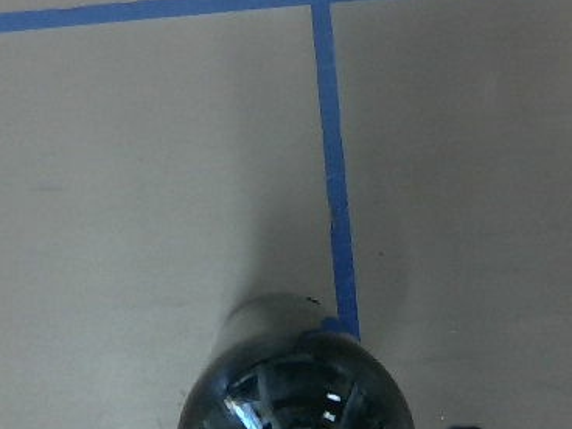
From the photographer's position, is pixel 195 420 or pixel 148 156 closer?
pixel 195 420

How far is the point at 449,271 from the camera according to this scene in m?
0.36

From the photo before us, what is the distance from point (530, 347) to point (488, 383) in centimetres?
2.8

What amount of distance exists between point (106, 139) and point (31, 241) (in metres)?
0.06

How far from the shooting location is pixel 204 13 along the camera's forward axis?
14.31 inches

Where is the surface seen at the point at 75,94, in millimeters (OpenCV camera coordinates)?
(-106, -61, 363)

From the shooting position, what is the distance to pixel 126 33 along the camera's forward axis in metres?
0.36

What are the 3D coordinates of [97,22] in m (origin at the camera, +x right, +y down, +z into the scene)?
(-0.095, -0.097, 0.363)

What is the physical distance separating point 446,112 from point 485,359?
0.13 m

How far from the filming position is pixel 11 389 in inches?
14.34

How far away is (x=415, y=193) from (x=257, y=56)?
10.6 centimetres

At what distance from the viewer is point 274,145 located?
36.4 centimetres

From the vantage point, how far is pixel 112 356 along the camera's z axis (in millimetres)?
364

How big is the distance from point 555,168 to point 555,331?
0.08m

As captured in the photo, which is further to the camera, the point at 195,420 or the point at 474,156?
the point at 474,156

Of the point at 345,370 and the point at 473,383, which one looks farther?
the point at 473,383

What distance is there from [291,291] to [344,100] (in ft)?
0.33

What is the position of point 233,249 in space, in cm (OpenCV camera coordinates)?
(-2.6, 1.8, 36.4)

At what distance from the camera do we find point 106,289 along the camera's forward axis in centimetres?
36.4

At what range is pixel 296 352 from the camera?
211mm

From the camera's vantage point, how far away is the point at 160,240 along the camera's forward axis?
1.195ft
